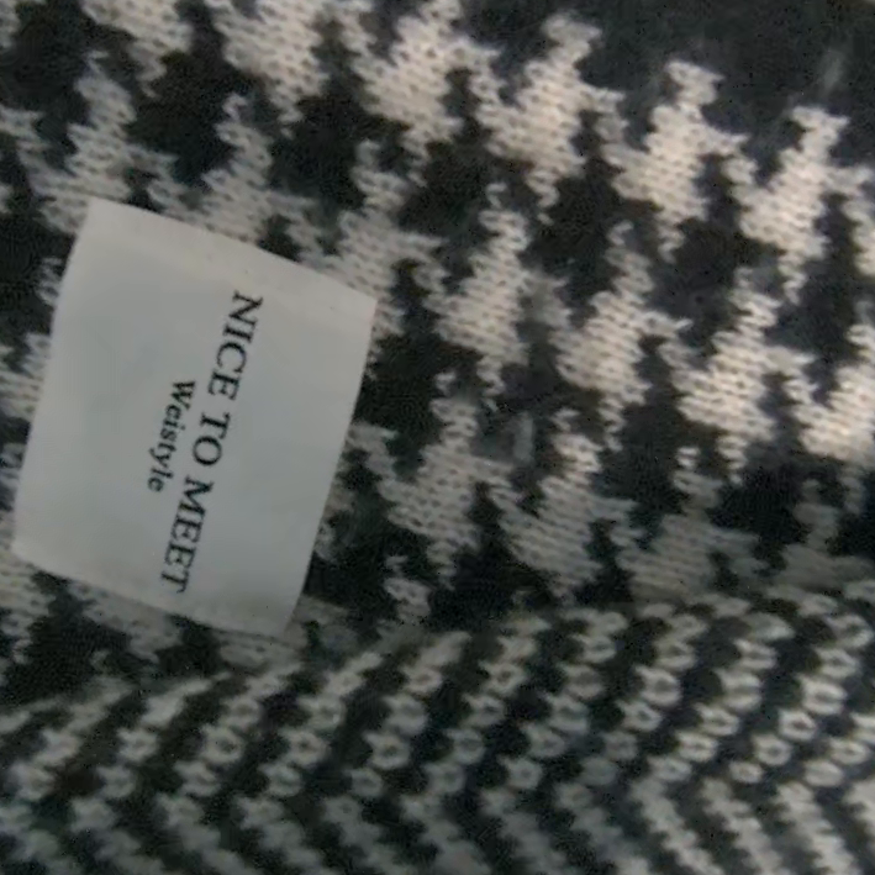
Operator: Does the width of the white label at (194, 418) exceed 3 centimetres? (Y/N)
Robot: Y.
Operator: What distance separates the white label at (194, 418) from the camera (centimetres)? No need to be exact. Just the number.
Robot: 11
